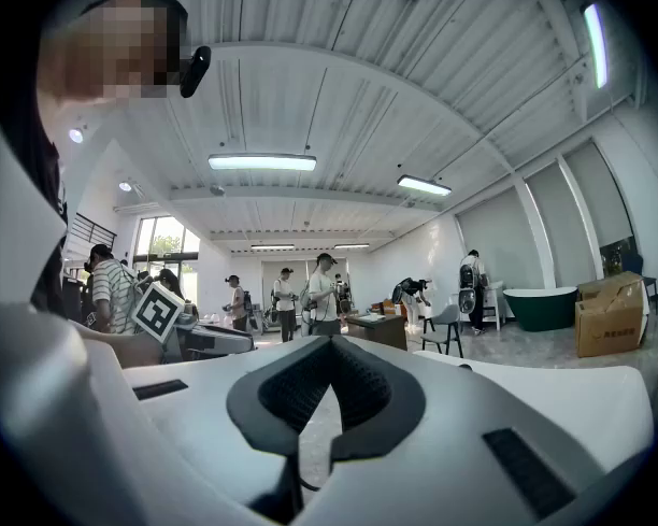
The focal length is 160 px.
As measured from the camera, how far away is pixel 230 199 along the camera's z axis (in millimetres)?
2314

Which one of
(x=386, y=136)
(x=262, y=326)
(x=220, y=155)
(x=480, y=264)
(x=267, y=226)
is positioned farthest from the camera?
(x=262, y=326)

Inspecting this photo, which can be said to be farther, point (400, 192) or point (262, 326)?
point (262, 326)

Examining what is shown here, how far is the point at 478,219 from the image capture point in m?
2.848

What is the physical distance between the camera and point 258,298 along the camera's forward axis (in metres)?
5.621

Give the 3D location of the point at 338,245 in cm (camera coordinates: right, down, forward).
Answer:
(29.0, -54.7, 512.0)

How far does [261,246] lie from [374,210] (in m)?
3.281

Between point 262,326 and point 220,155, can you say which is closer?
point 220,155

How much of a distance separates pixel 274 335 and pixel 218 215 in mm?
3846

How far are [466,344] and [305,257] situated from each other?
5107mm

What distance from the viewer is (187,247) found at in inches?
216.92

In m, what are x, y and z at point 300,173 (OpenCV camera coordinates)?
(-0.441, -1.369, 2.280)

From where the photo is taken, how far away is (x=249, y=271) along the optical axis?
18.562ft

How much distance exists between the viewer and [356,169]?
229.7 cm

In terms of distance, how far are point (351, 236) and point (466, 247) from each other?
3174mm

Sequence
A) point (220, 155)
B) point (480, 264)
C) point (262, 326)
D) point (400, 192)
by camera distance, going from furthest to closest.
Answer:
point (262, 326)
point (400, 192)
point (480, 264)
point (220, 155)

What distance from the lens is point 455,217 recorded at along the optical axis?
3.384 meters

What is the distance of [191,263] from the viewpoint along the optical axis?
5.426 metres

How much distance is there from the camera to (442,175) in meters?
2.421

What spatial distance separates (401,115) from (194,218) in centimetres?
432.9

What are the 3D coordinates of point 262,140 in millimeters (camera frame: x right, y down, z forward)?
(-800, -1468, 1587)

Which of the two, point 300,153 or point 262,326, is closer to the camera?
point 300,153

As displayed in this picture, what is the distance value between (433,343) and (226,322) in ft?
18.602
